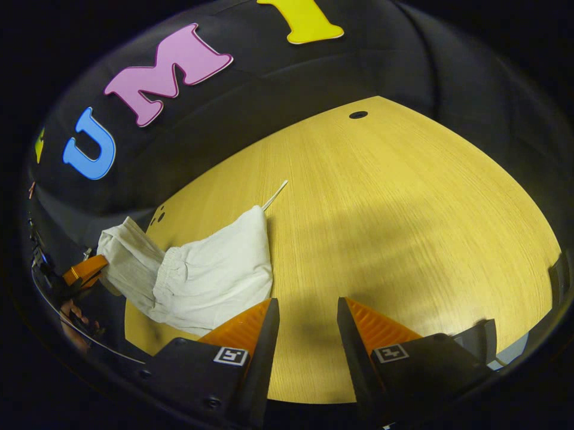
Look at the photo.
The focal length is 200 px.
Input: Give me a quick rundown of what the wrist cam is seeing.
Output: A wide-angle view of a light wood-grain table with an off-white cloth item lying on its left side, a thin cord sticking out of it. Dark walls surround the table, with big colorful letters on them. The gripper's black and orange fingers are at the bottom, and another orange-tipped gripper is at the left by the cloth.
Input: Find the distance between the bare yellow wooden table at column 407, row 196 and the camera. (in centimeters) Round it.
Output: 22 cm.
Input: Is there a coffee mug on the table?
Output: No, no mug.
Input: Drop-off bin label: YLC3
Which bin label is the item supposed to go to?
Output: YLC3
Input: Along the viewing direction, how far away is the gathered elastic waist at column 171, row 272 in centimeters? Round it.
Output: 35 cm.
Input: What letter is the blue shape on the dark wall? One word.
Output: U
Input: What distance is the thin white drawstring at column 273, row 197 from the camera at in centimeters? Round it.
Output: 37 cm.
